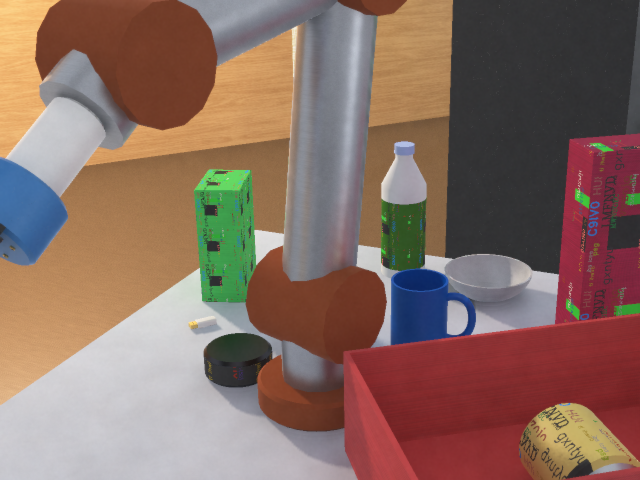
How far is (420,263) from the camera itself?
4.627 ft

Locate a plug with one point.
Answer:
[203,322]

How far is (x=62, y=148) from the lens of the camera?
741 mm

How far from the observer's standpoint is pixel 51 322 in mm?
2658

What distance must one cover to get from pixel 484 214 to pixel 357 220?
1380 mm

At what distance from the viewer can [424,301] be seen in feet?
3.714

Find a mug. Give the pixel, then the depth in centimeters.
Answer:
[423,307], 113.5 centimeters

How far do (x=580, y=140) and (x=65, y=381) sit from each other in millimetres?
690

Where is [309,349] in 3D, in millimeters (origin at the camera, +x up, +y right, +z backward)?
(-120, -12, -1010)

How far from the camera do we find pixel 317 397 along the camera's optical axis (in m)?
1.028

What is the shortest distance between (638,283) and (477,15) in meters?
1.201

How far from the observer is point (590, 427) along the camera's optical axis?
863 millimetres

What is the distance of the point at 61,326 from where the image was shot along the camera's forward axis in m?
2.632

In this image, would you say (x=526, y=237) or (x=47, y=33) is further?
(x=526, y=237)

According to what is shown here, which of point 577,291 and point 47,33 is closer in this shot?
point 47,33

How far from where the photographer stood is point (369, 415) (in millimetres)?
865

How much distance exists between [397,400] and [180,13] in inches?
18.17

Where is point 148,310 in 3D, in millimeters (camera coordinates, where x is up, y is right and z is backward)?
(-102, -247, -1328)

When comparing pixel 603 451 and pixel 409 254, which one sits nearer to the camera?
pixel 603 451
